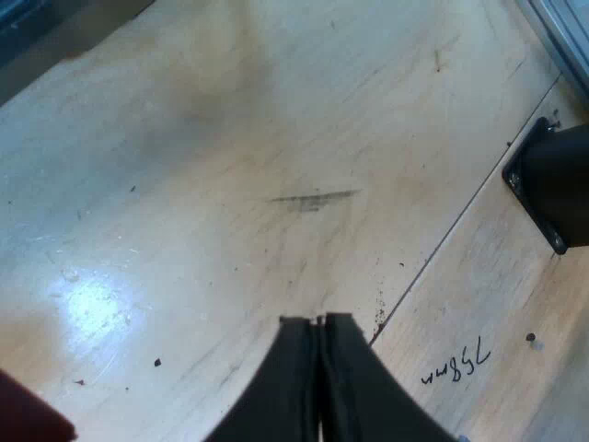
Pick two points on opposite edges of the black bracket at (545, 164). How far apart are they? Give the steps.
Actual span ~ 10.5 cm
Endpoints: (545, 118), (545, 238)
Span in pixels = 238 - 118 = 120 px
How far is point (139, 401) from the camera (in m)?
0.291
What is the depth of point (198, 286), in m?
0.314
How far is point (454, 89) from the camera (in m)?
0.437
